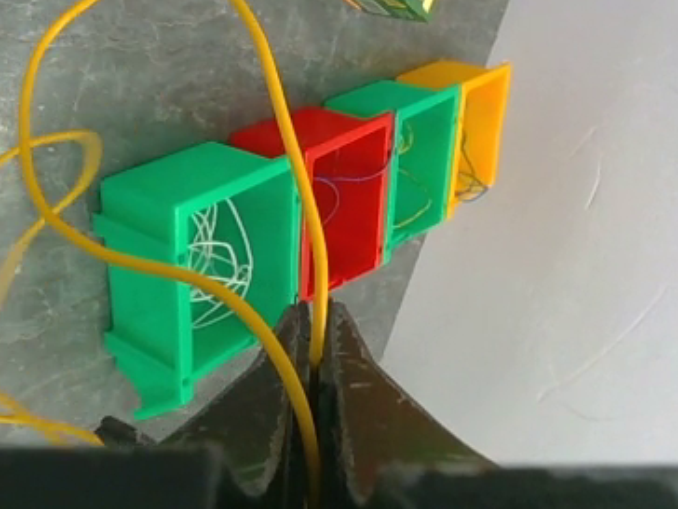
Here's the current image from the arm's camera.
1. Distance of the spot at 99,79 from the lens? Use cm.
42.9 cm
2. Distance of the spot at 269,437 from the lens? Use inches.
3.2 in
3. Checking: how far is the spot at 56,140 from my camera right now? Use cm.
41.8 cm
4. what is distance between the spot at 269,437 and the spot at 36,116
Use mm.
371 mm
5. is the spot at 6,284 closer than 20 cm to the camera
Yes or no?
no
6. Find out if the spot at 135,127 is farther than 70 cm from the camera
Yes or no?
no
